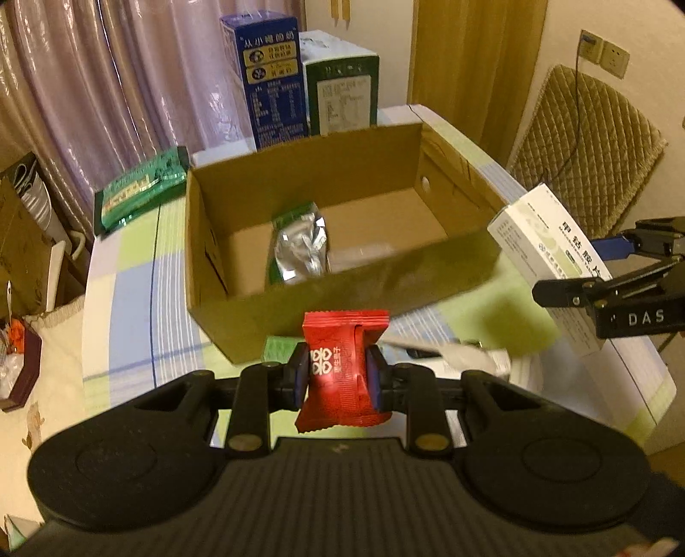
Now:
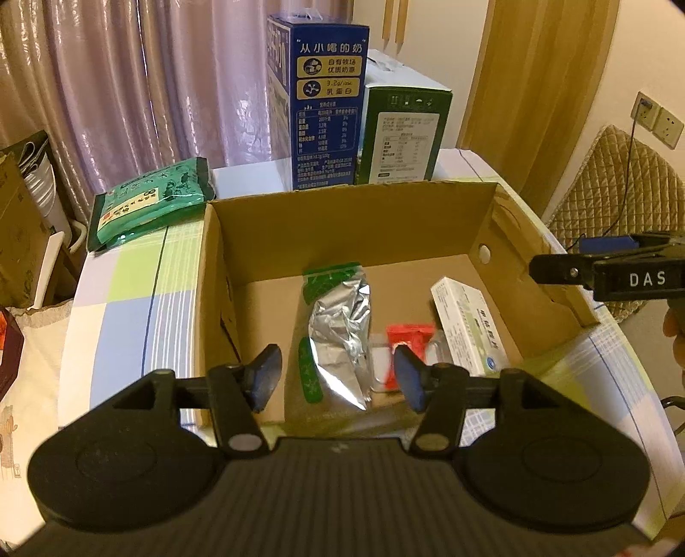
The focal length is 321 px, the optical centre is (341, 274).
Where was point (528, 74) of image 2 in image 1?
[465, 29]
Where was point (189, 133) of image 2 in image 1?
[168, 131]
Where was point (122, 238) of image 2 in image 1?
[123, 221]
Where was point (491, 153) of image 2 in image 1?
[442, 105]
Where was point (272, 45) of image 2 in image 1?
[226, 44]
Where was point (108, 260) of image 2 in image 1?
[113, 240]
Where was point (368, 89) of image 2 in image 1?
[305, 65]
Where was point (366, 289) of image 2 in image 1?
[321, 222]
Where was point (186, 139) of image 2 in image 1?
[166, 137]
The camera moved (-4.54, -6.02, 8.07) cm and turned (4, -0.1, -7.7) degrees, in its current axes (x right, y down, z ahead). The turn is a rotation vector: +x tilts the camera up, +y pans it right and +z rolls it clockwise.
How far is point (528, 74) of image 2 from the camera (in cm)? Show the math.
In image 1: (465, 29)
Lens distortion: too large to triangulate
Estimated depth ≈ 53.2 cm
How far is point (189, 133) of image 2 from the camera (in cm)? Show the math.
In image 1: (168, 131)
Lens distortion: too large to triangulate
Estimated depth ≈ 121.4 cm
